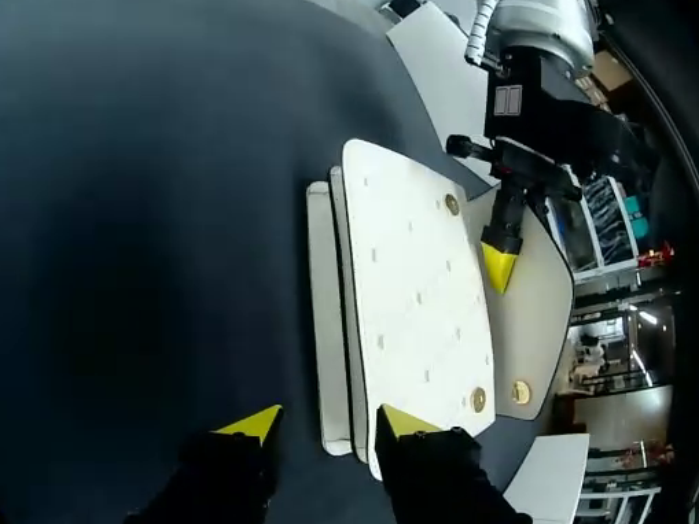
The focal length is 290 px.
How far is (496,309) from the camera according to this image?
217 millimetres

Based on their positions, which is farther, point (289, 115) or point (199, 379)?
point (289, 115)

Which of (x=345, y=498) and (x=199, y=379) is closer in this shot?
(x=199, y=379)

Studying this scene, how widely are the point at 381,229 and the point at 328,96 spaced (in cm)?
19.4

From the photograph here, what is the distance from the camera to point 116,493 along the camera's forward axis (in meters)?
0.070

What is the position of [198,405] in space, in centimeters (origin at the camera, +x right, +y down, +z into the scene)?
(-7.6, 7.1, 11.9)

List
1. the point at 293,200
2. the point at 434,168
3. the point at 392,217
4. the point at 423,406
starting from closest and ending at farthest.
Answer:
the point at 423,406
the point at 392,217
the point at 293,200
the point at 434,168

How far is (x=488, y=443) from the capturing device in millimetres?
309

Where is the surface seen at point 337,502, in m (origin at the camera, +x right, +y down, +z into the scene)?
(-0.006, 0.164, 0.149)

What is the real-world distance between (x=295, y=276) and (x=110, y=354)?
120 mm

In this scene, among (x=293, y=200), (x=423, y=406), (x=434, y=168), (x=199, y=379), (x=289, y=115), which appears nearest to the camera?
(x=199, y=379)

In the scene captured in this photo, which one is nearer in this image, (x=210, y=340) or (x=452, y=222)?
(x=210, y=340)

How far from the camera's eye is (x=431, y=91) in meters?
0.435

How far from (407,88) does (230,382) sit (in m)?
0.498

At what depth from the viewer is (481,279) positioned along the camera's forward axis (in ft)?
0.719

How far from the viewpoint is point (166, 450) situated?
0.099 metres

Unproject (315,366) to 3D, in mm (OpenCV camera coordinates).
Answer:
(-21, 66, 173)

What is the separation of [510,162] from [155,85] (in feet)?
0.827

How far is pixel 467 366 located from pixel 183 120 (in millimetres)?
258

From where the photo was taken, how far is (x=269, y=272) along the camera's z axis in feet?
0.562

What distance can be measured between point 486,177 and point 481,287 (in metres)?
0.404

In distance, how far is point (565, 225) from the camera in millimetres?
2131

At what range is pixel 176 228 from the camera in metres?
0.139
